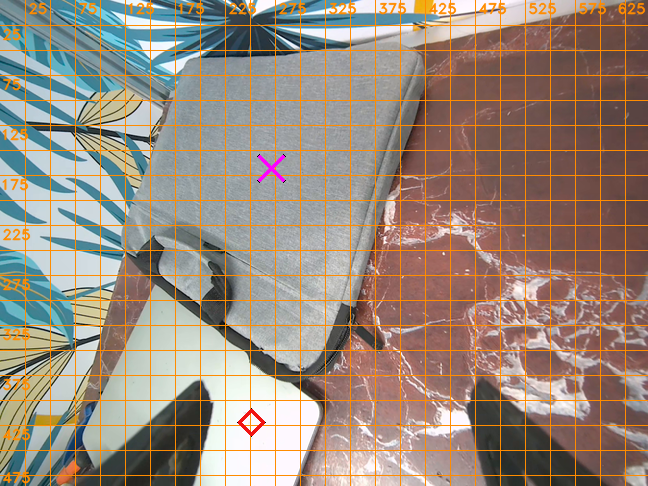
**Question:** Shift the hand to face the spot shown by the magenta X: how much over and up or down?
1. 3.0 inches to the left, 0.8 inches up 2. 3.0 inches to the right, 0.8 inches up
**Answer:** 1.

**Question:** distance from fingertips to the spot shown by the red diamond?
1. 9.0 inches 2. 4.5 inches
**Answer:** 1.

